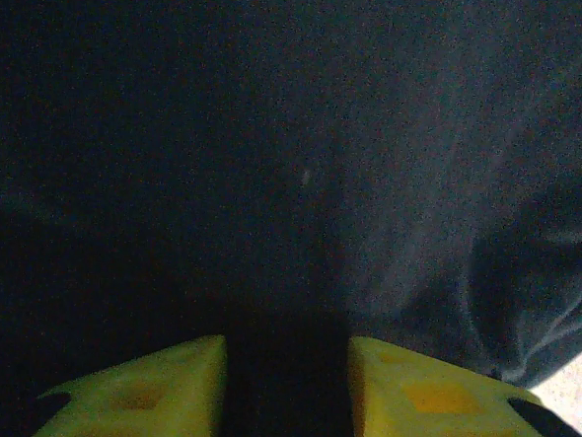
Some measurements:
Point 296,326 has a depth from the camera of 104 millimeters.
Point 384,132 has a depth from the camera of 102 millimeters.
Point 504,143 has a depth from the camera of 135 millimeters.
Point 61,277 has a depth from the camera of 76 millimeters.
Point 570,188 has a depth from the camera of 151 millimeters.
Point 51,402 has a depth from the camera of 60 millimeters.
